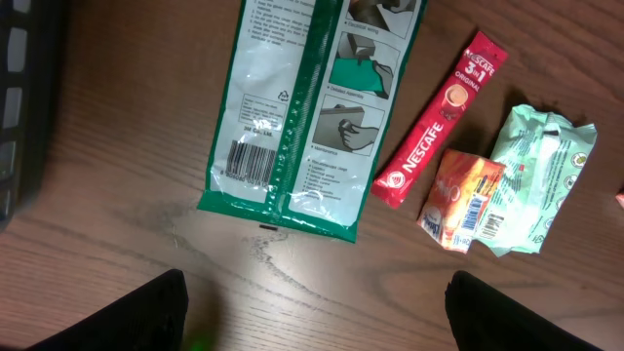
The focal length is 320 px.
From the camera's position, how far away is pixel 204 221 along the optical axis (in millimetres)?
280

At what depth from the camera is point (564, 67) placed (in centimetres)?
26.7

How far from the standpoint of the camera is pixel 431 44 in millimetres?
256

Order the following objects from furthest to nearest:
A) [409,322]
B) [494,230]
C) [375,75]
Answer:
[409,322] > [494,230] > [375,75]

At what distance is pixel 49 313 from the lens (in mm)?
293

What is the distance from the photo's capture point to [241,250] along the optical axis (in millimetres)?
288

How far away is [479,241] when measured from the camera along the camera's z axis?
0.986ft

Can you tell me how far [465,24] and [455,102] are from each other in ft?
0.207

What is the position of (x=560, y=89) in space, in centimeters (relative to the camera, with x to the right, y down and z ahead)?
(21.2, -7.5, 27.1)

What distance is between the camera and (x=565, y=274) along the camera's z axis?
0.315 meters

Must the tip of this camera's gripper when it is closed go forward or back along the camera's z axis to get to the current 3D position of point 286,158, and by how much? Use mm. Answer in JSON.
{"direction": "forward", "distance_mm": 159}

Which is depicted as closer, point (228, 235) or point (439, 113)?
point (439, 113)

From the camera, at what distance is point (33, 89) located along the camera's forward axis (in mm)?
214

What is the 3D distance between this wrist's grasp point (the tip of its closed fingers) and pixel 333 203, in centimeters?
17.1

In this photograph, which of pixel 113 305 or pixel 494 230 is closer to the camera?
pixel 113 305

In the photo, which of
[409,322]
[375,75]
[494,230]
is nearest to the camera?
[375,75]

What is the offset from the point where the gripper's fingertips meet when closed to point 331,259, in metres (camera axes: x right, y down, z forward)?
(0.017, 0.045, 0.201)

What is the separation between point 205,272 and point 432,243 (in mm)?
214

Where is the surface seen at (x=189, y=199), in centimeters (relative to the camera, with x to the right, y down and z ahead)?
(-10.9, 2.0, 27.5)

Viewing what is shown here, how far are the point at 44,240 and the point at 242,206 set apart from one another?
0.593 ft

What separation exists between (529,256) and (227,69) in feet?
1.081

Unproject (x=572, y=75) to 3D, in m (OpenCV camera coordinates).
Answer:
(0.221, -0.086, 0.269)

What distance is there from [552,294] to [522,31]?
25.8 cm

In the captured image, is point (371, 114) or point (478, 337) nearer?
point (478, 337)

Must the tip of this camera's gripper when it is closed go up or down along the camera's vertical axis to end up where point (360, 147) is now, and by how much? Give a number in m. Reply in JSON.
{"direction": "up", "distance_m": 0.056}

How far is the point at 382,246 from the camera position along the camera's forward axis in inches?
11.65

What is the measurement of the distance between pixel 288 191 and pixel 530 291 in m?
0.268
